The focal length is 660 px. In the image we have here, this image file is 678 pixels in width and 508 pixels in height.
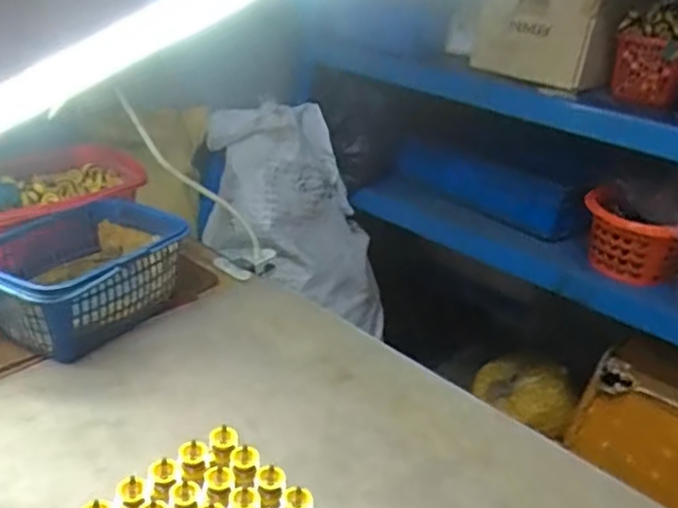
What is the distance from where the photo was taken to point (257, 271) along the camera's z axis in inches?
40.28

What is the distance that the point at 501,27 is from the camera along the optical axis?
1.22 meters

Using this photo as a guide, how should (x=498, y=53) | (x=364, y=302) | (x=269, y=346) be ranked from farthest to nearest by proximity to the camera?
(x=364, y=302) → (x=498, y=53) → (x=269, y=346)

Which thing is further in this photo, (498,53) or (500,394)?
(500,394)

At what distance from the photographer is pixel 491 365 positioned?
1685 mm

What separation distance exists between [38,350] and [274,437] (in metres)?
0.29

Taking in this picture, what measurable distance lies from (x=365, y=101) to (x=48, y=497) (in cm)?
94.6

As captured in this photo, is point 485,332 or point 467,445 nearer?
point 467,445

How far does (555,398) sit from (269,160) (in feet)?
2.83

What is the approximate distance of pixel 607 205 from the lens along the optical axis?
1.19 m

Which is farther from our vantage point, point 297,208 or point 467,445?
point 297,208

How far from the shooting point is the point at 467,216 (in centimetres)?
144.1

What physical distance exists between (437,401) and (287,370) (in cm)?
17.3

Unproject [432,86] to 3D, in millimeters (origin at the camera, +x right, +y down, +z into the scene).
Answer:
(201, -362, 1448)

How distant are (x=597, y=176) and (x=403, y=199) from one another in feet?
1.31

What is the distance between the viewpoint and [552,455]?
0.70 metres

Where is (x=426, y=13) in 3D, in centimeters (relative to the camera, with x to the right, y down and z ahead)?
(16.8, -46.5, 129.2)

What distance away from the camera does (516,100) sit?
1247 mm

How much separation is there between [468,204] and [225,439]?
0.92 meters

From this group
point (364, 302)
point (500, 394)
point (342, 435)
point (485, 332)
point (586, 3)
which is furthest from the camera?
point (485, 332)

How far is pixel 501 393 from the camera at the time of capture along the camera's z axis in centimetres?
157.1

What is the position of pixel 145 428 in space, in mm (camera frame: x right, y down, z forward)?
(-198, 179, 670)

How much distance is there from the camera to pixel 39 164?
3.256 ft
